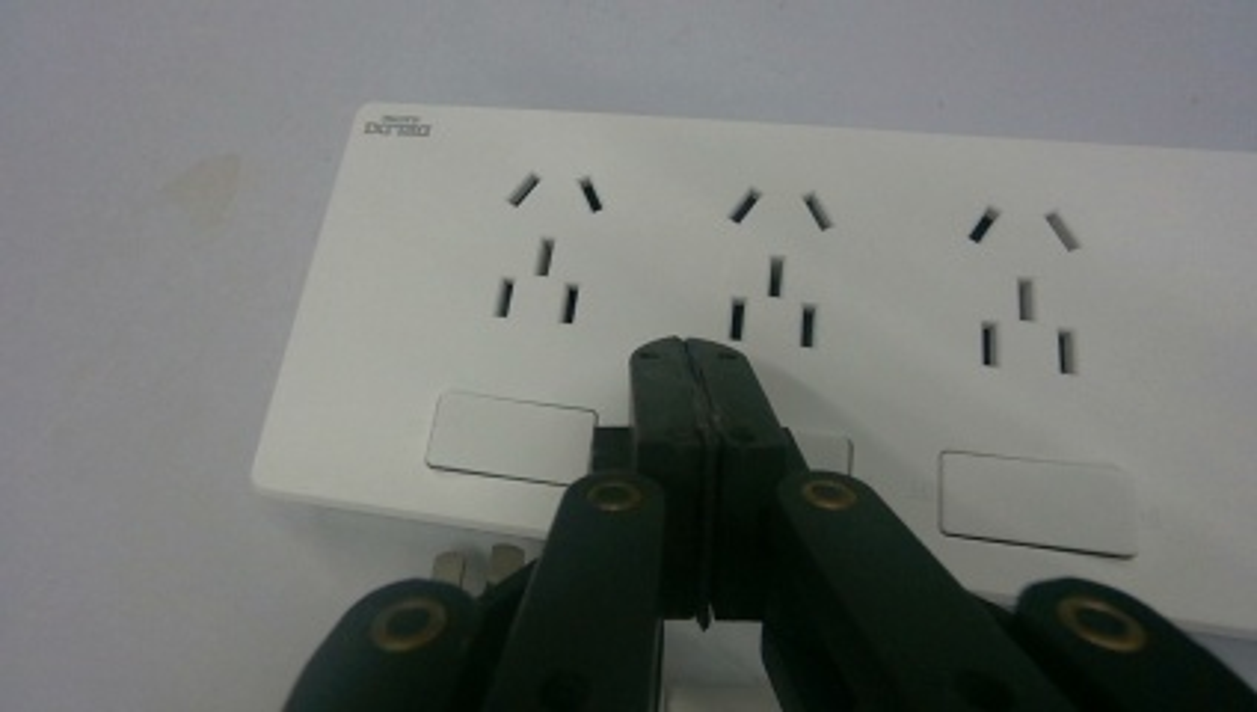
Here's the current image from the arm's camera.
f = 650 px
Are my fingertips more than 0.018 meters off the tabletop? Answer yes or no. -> yes
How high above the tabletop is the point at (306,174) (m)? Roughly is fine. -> 0.00 meters
